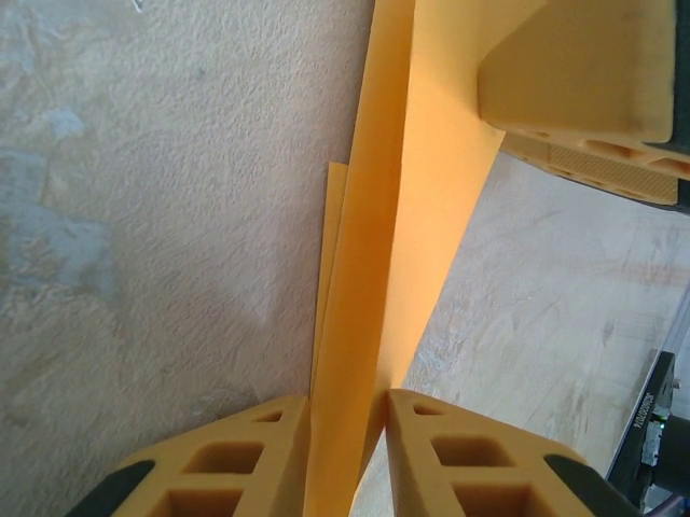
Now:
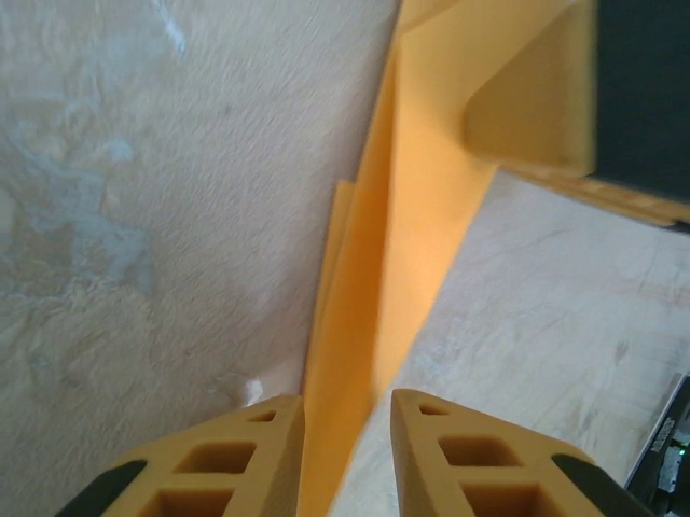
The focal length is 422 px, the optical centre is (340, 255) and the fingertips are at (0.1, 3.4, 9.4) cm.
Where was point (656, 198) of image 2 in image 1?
out of view
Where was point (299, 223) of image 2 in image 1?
[290, 210]
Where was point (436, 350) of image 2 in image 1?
[438, 345]
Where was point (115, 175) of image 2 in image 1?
[61, 154]
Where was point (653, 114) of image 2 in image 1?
out of view
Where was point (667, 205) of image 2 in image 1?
out of view
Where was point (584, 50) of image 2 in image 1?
out of view
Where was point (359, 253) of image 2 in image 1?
[359, 242]
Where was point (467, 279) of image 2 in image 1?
[468, 266]
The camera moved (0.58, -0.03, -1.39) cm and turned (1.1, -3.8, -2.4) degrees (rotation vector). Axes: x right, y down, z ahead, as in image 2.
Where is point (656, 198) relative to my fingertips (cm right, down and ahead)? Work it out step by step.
In image 1: out of view, so can't triangulate
Depth by eye ≈ 8.0 cm
Right of the camera = (x − centre x) × depth / focal length = (656 − 340) × 8.0 / 422 = 6.0 cm
Down from the camera = (y − centre y) × depth / focal length = (198 − 255) × 8.0 / 422 = -1.1 cm
From the fingertips = (right, down, depth) − fingertips = (6.0, -1.1, 8.0) − (0.1, 3.4, 9.4) = (5.9, -4.5, -1.4) cm
Would closing now pinch that exact spot? no
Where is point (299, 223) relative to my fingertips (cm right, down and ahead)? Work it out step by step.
In image 1: (290, 210)
Lens distortion: small
Corrected for the turn = (290, 210) rotated by (-1.1, 3.8, 2.4) degrees = (320, 217)
Disparity in x = 320 − 299 = 21 px
Pixels from centre = 320 − 340 = -20 px
Depth = (focal length × move right − pixels from centre × move ahead) / disparity = (422 × 0.58 − (-20) × (-1.39)) / 21 = (244.76 − 27.8) / 21 = 216.96 / 21 = 10.3 cm
Right of the camera = (x − centre x) × depth / focal length = (299 − 340) × 10.3 / 422 = -1.0 cm
Down from the camera = (y − centre y) × depth / focal length = (223 − 255) × 10.3 / 422 = -0.8 cm
From the fingertips = (right, down, depth) − fingertips = (-1.0, -0.8, 10.3) − (0.1, 3.4, 9.4) = (-1.1, -4.2, 0.9) cm
Would closing now pinch that exact spot? no
